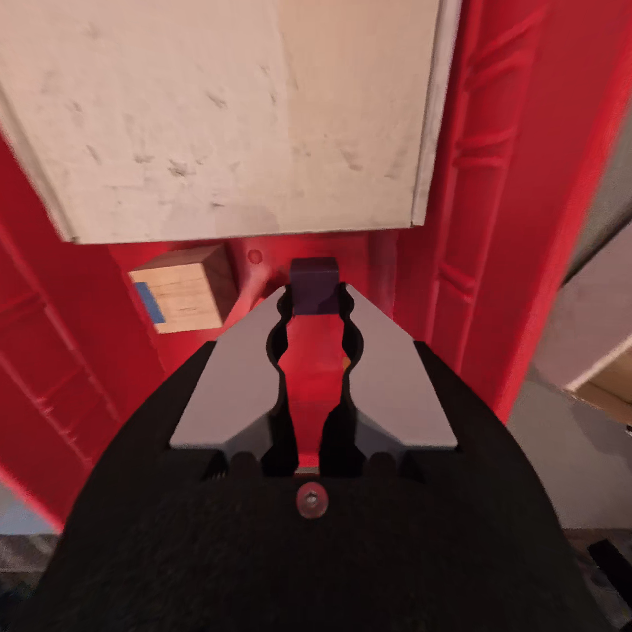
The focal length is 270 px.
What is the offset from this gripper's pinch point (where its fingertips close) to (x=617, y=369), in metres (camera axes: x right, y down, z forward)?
(0.247, 0.059, 0.065)

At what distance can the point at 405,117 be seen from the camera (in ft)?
0.30

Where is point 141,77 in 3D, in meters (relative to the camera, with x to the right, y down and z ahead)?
(-0.058, -0.080, 0.089)

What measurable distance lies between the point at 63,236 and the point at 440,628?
167mm

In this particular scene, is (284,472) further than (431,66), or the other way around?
(284,472)

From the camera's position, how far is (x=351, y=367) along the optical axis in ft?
0.29

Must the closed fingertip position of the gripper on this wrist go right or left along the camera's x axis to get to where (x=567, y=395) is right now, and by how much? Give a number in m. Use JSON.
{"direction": "right", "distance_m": 0.220}

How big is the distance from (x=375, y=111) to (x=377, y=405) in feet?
0.32

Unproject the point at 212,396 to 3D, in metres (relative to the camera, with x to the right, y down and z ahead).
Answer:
(-0.029, 0.022, 0.074)

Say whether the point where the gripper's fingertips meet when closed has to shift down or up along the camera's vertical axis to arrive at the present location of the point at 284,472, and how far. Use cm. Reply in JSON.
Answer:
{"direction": "down", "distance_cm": 12.9}

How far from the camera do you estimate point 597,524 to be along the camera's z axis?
0.33 m

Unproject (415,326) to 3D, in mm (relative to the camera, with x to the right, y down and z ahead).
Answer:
(58, 6, 154)

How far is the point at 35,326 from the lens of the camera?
5.13 inches

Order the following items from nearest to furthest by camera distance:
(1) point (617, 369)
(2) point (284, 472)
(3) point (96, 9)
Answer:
(3) point (96, 9) < (2) point (284, 472) < (1) point (617, 369)

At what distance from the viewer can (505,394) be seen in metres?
0.09

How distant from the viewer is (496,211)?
3.41 inches

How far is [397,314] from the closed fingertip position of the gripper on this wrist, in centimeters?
6.5

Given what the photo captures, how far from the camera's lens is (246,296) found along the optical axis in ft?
0.61

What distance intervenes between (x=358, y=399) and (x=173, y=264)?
4.67 inches

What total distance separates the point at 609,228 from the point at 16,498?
617 mm

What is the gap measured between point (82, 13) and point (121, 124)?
0.091ft

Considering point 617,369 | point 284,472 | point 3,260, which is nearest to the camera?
point 3,260

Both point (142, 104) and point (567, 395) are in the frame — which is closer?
point (142, 104)

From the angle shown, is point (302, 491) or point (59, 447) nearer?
point (302, 491)

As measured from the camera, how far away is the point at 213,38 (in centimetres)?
8.4

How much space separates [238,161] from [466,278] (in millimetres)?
99

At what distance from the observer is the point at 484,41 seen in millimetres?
81
